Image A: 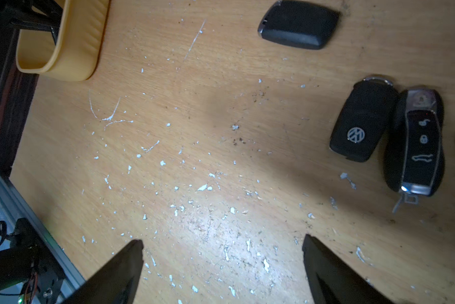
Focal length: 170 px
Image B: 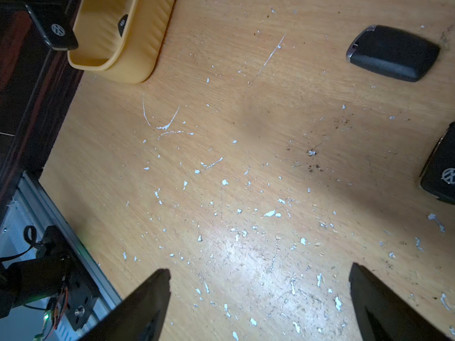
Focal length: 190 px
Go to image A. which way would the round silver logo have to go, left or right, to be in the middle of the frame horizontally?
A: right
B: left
B: left
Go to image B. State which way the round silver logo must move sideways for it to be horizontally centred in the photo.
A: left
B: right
A: left
